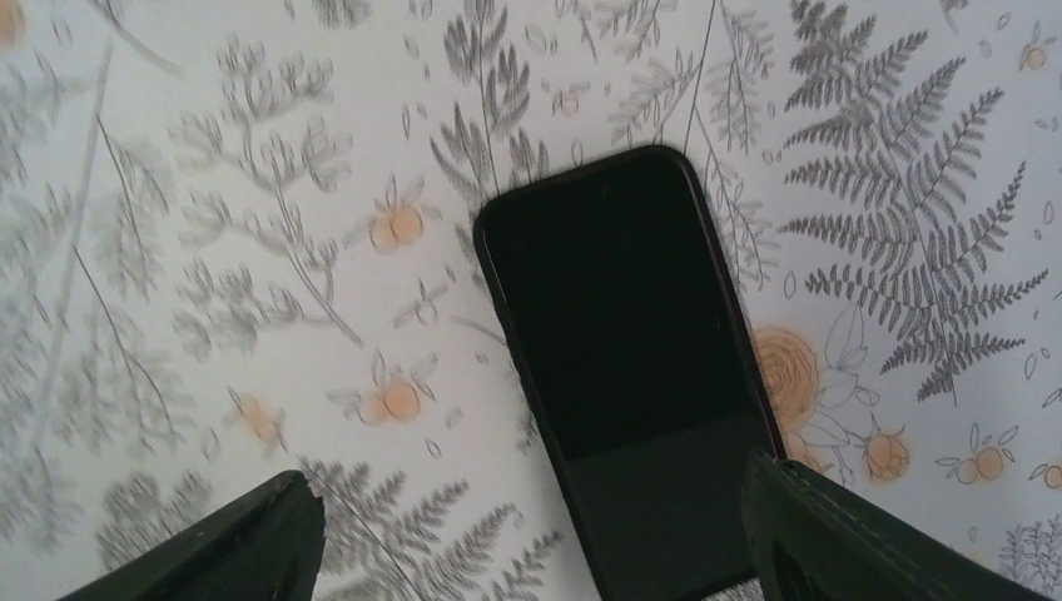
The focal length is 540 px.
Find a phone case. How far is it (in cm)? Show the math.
Location: (496, 292)
Opposite edges: (535, 417), (751, 345)
Span in the image = √((751 − 535)² + (417 − 345)²) = 228 px
Actual span ≈ 8.0 cm
Distance = focal length × actual span ÷ span in the image = 540 × 8.0 ÷ 228 = 18.9 cm
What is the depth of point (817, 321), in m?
0.195
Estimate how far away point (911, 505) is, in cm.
20.4
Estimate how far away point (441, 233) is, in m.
0.176
